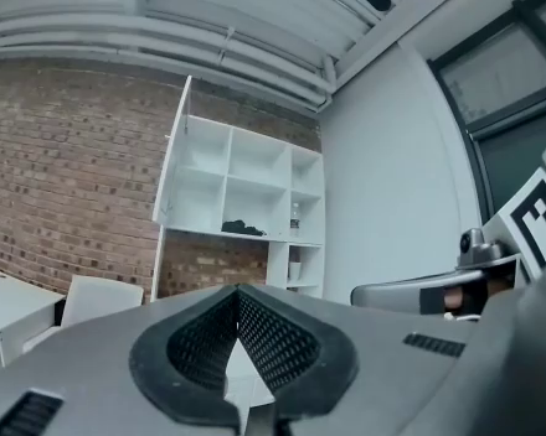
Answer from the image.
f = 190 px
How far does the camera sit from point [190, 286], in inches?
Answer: 43
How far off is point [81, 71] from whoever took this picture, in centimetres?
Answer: 71
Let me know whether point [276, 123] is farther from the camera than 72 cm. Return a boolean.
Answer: True
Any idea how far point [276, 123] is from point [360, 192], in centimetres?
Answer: 95
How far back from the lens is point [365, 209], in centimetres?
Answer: 142
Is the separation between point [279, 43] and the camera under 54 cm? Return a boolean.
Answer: False
